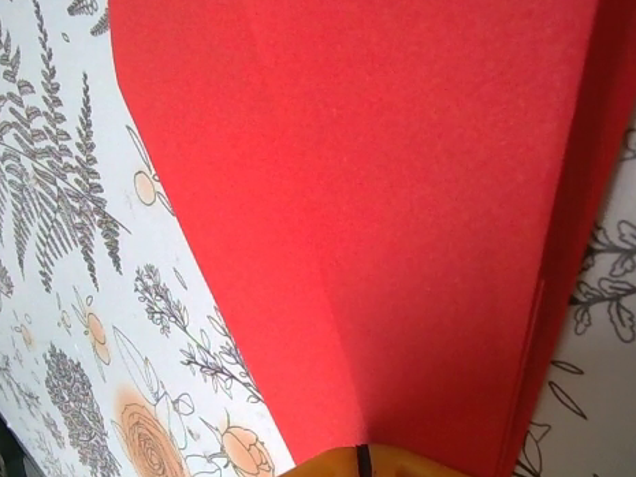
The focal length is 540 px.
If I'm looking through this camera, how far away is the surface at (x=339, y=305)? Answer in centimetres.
8.4 cm.
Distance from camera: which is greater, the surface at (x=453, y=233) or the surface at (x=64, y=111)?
The surface at (x=64, y=111).
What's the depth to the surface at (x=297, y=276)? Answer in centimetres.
9.0 cm.
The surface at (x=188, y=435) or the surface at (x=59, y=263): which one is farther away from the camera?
The surface at (x=59, y=263).
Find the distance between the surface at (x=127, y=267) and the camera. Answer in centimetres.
14.0 cm.
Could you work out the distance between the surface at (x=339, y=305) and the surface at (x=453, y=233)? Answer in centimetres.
2.5 cm.
